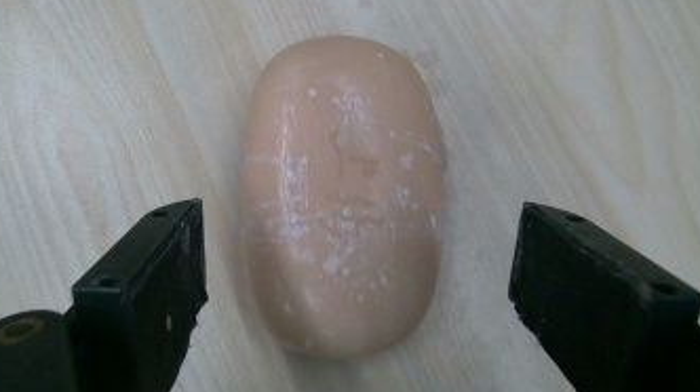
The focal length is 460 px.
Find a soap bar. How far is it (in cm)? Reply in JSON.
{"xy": [342, 165], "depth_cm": 12.1}
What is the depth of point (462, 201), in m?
0.150
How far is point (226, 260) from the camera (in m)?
0.143
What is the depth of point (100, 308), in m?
0.063
